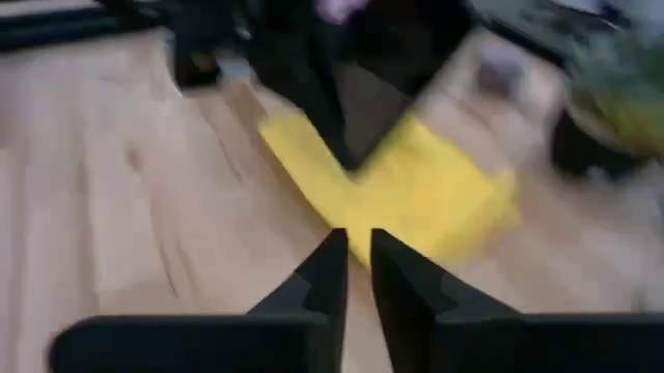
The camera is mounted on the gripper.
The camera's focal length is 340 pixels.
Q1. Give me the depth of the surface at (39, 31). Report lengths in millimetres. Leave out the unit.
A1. 442

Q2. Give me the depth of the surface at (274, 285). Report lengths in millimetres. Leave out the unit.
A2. 238

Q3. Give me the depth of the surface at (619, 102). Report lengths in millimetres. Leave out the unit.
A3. 266

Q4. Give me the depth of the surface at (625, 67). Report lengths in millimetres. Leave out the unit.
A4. 265

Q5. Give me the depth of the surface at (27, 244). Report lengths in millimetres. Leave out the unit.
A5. 252

